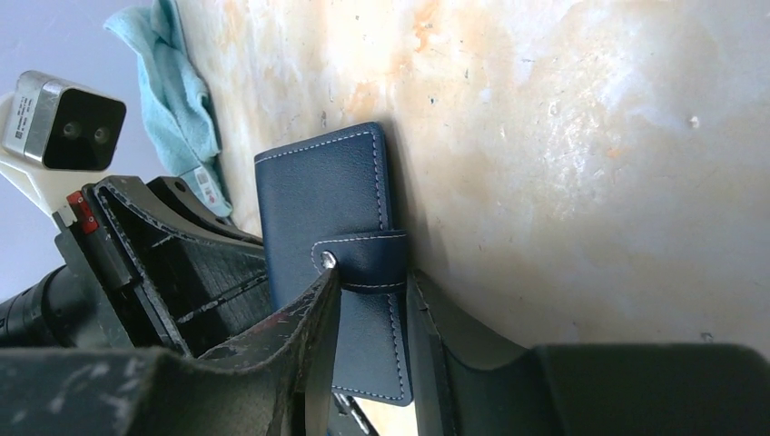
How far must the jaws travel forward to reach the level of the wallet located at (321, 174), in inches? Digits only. 1.4
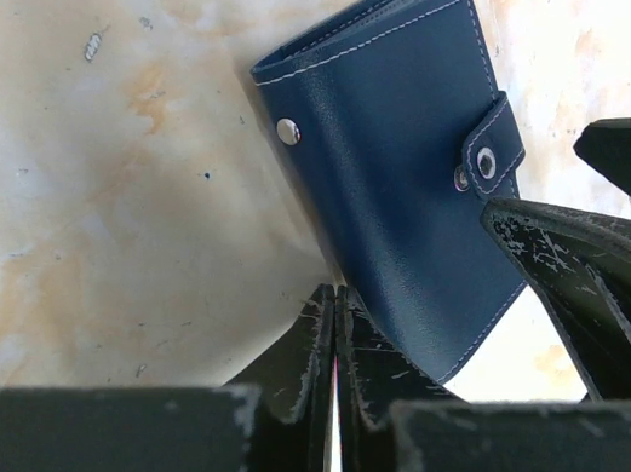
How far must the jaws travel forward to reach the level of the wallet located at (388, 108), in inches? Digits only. 1.3
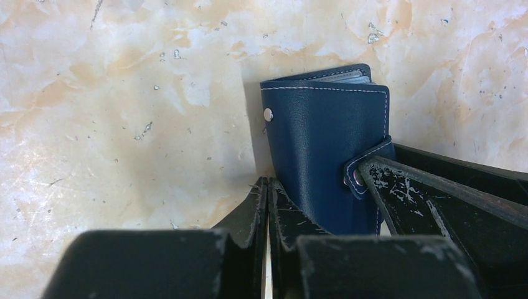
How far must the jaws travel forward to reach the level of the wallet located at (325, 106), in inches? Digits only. 1.0
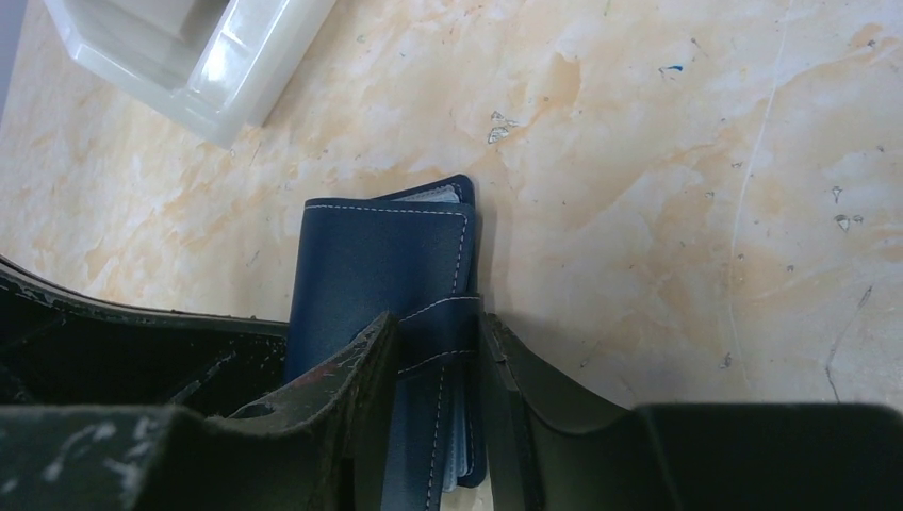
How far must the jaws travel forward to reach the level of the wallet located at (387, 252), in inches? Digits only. 0.9
